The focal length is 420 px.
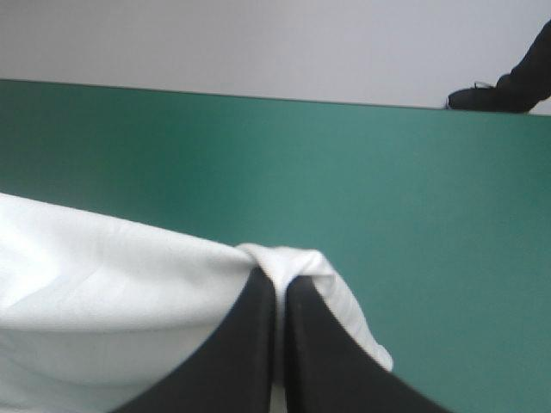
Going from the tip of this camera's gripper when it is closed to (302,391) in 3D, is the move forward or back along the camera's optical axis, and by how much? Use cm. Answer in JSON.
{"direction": "back", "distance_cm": 5.6}

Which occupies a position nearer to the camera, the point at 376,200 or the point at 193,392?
the point at 193,392

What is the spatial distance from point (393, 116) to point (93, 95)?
1.380 feet

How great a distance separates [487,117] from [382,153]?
15.0 centimetres

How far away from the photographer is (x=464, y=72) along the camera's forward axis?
1420 millimetres

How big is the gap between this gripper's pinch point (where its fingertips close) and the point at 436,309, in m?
0.384

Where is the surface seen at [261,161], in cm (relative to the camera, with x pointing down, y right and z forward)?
(-3.3, -1.7, 54.8)

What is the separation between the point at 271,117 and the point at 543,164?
34.5cm

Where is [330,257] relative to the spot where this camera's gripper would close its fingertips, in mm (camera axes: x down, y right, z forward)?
(49, 62, 362)

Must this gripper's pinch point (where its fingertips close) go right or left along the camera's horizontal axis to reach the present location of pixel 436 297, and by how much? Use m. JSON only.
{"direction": "right", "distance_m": 0.172}

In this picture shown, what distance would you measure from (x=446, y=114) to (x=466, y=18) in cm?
117.3

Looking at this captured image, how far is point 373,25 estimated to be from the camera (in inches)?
60.63

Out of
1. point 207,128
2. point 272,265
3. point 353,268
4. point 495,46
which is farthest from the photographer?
point 495,46

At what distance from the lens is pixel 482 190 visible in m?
0.513

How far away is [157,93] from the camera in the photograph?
607 millimetres

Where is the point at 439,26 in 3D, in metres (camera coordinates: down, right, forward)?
(-0.567, 0.583, 1.517)

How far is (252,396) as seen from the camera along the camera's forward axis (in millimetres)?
63

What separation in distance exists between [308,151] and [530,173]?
0.886 ft

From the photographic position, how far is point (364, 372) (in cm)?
7.1

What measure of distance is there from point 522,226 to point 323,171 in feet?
0.771

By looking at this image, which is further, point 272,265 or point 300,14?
point 300,14

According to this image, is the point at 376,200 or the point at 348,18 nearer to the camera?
the point at 376,200

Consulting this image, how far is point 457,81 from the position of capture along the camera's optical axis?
1405mm

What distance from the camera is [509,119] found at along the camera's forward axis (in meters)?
0.560

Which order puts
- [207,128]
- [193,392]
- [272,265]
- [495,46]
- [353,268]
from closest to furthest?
[193,392] < [272,265] < [353,268] < [207,128] < [495,46]

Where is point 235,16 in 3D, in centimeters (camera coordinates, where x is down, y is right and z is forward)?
(-64.5, -14.8, 162.2)

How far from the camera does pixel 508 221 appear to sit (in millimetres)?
494
